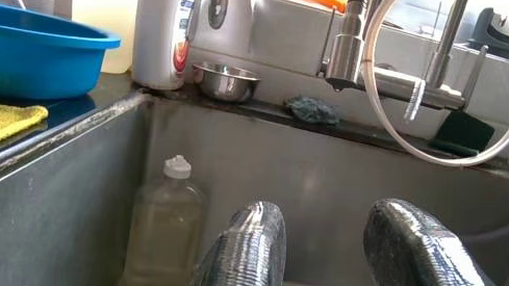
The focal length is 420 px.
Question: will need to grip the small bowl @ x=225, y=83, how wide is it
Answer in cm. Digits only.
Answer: 7.4

